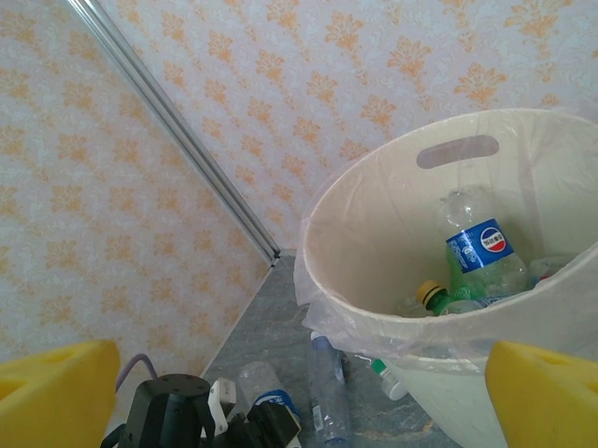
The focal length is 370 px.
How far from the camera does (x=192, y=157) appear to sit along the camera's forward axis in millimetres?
802

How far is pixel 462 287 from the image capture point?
43.1 cm

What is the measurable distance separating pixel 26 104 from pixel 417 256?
0.653 m

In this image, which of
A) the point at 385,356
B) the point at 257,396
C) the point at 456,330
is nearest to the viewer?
the point at 456,330

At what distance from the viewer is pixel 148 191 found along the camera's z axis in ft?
2.412

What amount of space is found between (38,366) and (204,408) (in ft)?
1.074

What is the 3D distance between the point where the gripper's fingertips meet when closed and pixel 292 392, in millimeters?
559

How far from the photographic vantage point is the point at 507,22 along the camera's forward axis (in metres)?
0.398

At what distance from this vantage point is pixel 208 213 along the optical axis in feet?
2.765

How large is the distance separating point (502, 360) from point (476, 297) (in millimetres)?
357

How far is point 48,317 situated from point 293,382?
1.379 ft

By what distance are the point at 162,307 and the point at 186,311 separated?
0.190ft

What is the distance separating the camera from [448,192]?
445mm

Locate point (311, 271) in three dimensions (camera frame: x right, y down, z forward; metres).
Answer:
(0.008, 0.044, 0.321)

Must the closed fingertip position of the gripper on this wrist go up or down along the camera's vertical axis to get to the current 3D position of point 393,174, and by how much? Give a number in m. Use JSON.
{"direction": "up", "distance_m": 0.092}

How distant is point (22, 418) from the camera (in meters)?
0.063

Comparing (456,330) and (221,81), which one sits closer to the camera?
(456,330)

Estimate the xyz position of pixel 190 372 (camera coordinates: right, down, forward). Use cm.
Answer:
(-24.5, 33.1, 79.1)

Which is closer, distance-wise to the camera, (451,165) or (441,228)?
(451,165)

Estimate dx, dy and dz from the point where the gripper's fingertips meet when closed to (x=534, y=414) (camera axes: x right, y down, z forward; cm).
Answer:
(4.8, 0.5, -1.8)

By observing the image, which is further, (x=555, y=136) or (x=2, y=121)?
(x=2, y=121)

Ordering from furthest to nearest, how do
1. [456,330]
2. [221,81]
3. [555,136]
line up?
1. [221,81]
2. [555,136]
3. [456,330]

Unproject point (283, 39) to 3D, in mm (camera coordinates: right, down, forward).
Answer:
(-29, -268, 538)

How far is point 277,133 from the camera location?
67.9 cm

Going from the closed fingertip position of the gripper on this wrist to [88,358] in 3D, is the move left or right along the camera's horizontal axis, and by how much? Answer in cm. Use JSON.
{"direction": "left", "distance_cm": 4.8}

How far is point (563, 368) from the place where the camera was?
0.075 meters

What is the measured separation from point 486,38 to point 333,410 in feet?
1.633
